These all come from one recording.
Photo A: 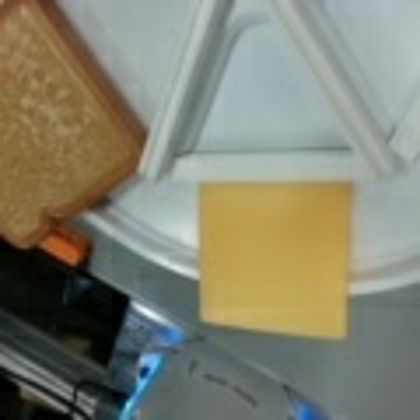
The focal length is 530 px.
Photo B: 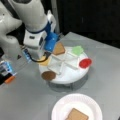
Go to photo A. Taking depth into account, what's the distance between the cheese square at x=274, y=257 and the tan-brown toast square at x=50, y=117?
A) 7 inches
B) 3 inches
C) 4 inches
C
